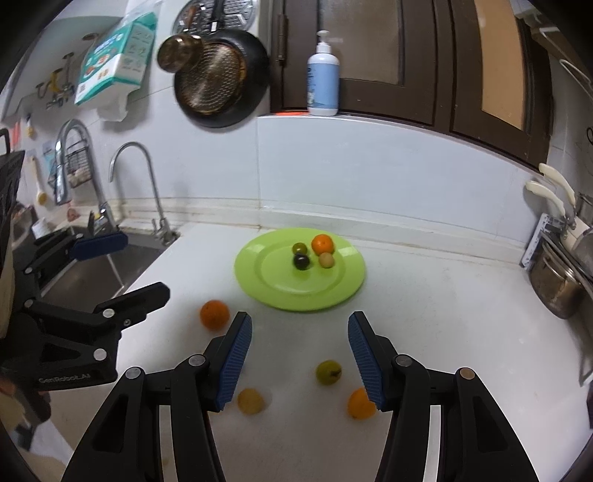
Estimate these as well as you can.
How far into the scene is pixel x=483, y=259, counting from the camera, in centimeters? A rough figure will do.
Approximately 42 centimeters.
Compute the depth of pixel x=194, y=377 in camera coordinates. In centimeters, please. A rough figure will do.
About 6 centimeters from the camera.
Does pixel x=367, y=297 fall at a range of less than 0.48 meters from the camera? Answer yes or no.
Yes
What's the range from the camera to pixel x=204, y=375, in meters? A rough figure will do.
Its depth is about 0.07 meters.
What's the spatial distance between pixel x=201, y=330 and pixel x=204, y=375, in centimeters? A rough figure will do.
About 24 centimeters.
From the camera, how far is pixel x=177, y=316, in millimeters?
Somewhere near 295 millimeters.
